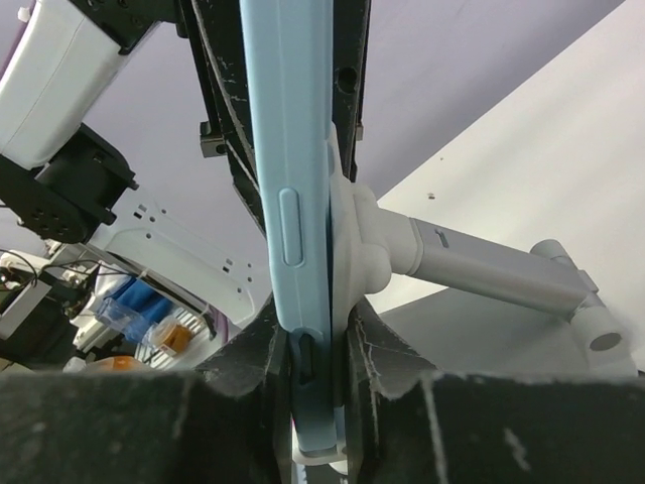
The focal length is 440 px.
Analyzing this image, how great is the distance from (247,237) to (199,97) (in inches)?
10.46

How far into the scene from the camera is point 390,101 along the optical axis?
0.73 meters

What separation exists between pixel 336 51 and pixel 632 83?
1.835 ft

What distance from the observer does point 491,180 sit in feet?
1.97

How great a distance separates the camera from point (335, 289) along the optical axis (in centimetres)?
10.1

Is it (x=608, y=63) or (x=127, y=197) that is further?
(x=608, y=63)

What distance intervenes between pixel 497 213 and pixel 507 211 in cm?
1.4

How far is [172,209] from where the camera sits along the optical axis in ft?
2.52

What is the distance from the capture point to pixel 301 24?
0.07m

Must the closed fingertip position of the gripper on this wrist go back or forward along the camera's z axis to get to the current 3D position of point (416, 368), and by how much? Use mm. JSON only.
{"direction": "back", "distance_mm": 72}

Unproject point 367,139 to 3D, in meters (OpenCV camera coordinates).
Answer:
(0.079, -0.179, 0.763)

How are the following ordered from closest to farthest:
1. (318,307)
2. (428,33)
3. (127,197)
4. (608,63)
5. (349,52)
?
(318,307)
(349,52)
(127,197)
(608,63)
(428,33)

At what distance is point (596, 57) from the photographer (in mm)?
613

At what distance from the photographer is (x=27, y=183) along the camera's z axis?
0.37 meters

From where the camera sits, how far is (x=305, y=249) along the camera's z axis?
0.09 metres

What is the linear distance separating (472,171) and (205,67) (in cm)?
54.5

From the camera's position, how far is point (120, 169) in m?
0.43

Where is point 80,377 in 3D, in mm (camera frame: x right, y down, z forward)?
(-19, 11, 35)

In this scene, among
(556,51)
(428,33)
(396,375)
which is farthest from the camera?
(556,51)

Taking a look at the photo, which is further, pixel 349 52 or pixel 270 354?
pixel 349 52

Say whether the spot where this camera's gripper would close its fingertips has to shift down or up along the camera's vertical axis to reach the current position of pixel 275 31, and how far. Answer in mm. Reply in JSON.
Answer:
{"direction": "up", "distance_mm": 51}

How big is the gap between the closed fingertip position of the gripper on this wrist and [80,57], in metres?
0.25

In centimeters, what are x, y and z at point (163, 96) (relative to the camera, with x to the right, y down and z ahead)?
(-24.4, -22.4, 67.0)

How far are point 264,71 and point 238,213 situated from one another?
734 millimetres

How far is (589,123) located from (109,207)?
1.868 ft

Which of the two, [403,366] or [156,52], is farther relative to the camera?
[156,52]

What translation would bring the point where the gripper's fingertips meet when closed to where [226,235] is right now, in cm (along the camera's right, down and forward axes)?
(-17.8, -2.9, 66.3)
